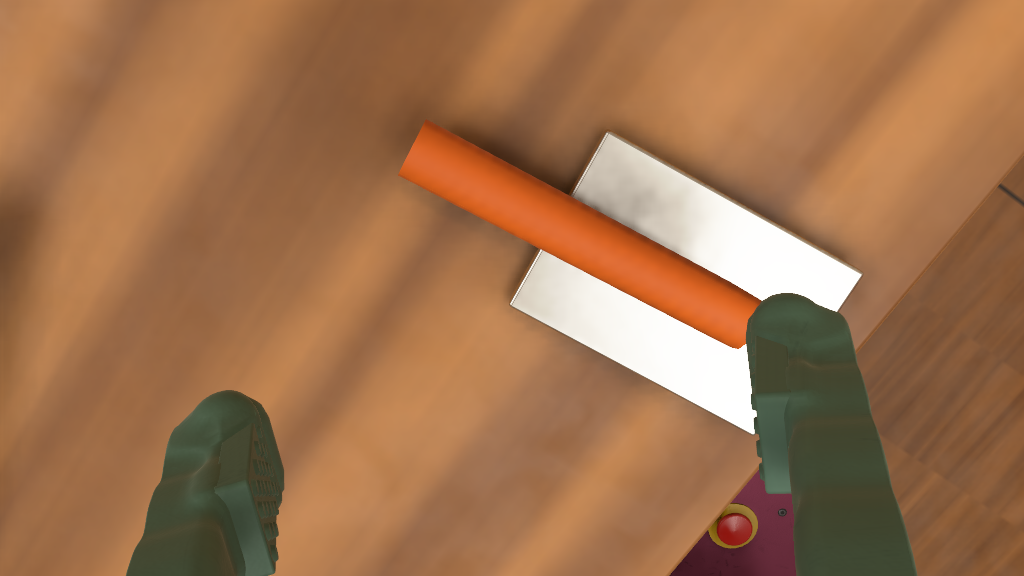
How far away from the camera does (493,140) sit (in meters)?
0.223

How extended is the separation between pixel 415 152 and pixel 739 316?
9.5 cm

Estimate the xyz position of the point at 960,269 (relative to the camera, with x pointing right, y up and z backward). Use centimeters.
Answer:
(54.0, 2.2, -99.8)

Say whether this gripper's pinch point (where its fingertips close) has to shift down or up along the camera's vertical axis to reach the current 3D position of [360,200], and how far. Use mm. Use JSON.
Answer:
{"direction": "up", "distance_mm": 46}

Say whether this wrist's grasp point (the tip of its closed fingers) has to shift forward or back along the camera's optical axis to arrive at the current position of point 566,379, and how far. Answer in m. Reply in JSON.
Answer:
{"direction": "forward", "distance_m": 0.070}

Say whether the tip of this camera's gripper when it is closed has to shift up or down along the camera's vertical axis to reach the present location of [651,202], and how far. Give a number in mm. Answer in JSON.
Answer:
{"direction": "up", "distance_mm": 45}

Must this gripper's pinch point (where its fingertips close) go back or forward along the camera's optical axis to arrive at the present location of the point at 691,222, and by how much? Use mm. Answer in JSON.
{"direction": "forward", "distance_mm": 49}

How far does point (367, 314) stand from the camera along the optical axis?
9.30 inches

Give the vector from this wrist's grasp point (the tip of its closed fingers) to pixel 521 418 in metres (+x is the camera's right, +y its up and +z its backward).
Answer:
(0.003, -0.016, -0.073)

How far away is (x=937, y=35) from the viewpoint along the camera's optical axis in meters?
0.216

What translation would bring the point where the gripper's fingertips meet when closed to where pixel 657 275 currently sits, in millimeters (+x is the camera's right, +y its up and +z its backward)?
(38, 26, -44)

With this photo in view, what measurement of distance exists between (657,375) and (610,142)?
0.066 m

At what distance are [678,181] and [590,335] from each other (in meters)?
0.048

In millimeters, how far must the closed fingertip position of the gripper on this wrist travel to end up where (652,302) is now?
64

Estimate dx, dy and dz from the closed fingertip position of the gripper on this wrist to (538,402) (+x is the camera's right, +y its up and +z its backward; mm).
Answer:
(8, -11, -72)

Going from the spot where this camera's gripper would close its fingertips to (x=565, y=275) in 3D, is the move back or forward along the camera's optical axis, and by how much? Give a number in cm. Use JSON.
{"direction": "forward", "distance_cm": 5.4}

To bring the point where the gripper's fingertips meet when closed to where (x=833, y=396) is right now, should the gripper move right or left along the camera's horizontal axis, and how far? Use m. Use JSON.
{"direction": "right", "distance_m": 0.050}

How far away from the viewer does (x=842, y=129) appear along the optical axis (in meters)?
0.222

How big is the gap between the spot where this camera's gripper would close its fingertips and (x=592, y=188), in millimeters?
72

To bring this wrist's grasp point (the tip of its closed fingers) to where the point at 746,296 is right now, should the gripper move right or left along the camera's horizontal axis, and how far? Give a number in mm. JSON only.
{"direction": "right", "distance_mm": 64}
